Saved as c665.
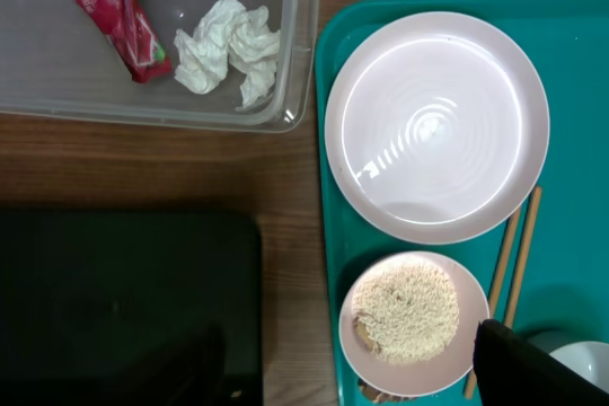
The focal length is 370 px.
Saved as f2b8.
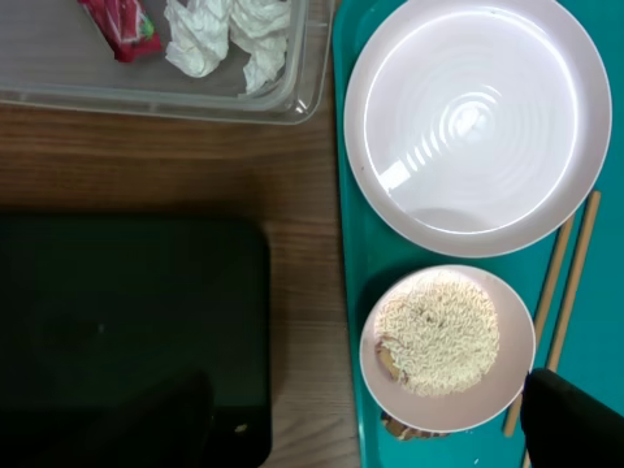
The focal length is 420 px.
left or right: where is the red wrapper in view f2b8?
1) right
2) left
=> 2
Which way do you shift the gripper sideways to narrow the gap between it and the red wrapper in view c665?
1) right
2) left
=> 2
